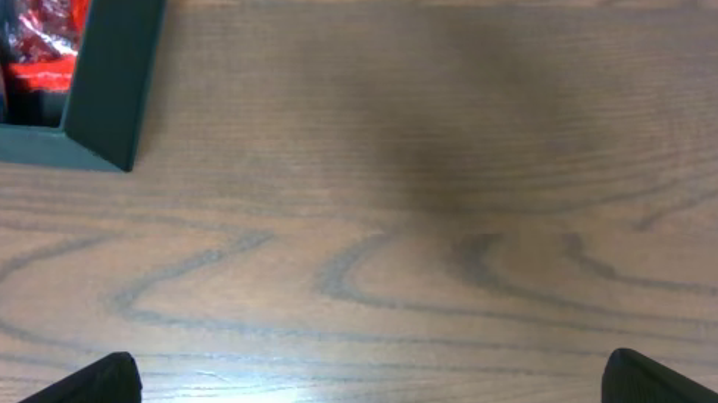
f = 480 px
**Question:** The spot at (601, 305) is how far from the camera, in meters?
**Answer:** Approx. 0.32m.

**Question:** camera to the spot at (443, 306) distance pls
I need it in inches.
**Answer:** Approx. 13in.

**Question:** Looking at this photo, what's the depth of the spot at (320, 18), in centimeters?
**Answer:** Approx. 37cm.

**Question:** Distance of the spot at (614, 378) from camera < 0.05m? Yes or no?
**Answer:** No.

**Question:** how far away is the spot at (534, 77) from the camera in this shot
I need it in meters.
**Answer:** Approx. 0.36m.

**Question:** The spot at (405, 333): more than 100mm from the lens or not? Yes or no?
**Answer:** Yes.

